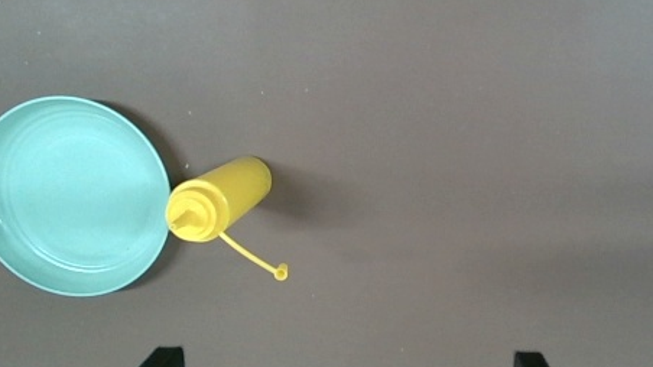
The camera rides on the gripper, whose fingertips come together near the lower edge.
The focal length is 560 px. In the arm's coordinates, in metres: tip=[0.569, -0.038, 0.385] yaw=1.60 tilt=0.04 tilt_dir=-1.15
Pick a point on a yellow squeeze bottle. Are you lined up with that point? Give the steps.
Yellow squeeze bottle: at (208, 201)
Where the gripper would land: (391, 169)
Error right in the image: about -0.128 m
Error up in the image: about -0.001 m
Image right, in the arm's axes = (cos(yaw), sin(yaw)) = (cos(1.60), sin(1.60)) = (-0.029, 1.000)
Image up, in the arm's axes = (-sin(yaw), cos(yaw)) = (-1.000, -0.029)
Move = error right * image right + error up * image up = -0.128 * (-0.029, 1.000) + (-0.001) * (-1.000, -0.029) = (0.005, -0.128) m
New position = tip + move = (0.569, -0.038) + (0.005, -0.128) = (0.574, -0.166) m
Distance to move = sqrt(0.005^2 + (-0.128)^2) = 0.128 m
Lined up (within 0.02 m)? 0.128 >= 0.02, so no
